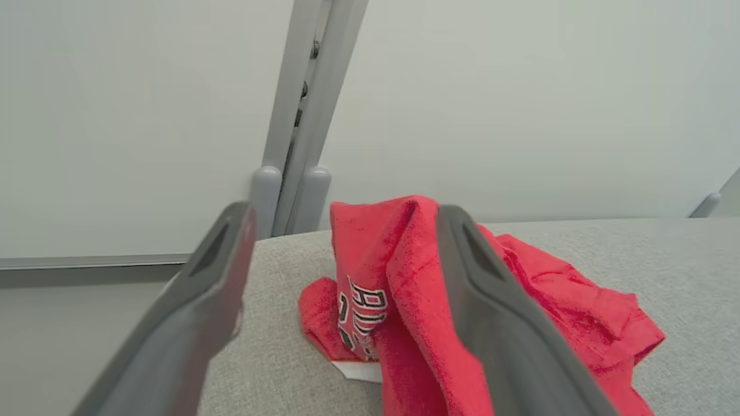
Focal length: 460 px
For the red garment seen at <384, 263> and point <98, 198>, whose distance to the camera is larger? It would be point <98, 198>.
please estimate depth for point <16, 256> 537 mm or so.
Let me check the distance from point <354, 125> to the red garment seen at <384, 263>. Looks like 409 mm.
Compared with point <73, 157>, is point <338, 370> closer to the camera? Yes
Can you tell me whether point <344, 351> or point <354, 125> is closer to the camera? That would be point <344, 351>.
